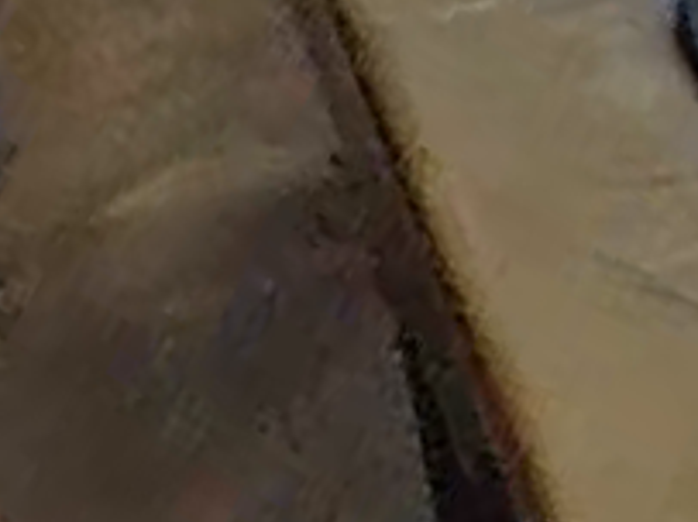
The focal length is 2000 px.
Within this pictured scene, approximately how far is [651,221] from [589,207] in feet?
0.037

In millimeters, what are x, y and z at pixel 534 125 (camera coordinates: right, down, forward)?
(33, -24, 359)

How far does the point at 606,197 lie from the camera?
333 mm

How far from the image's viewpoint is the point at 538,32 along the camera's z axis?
15.07 inches

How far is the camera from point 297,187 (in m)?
0.415

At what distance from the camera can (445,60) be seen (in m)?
0.383

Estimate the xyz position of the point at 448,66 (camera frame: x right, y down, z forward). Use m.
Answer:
(0.019, -0.037, 0.381)

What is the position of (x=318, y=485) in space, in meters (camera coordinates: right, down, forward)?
(-0.007, 0.048, 0.433)

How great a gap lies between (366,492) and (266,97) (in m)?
0.086

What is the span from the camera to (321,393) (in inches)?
16.78

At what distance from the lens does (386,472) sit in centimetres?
42.1

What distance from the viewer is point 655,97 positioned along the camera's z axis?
356 mm

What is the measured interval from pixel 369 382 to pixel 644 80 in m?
0.093

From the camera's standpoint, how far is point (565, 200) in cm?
33.2

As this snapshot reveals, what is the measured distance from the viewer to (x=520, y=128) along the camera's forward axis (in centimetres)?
35.9
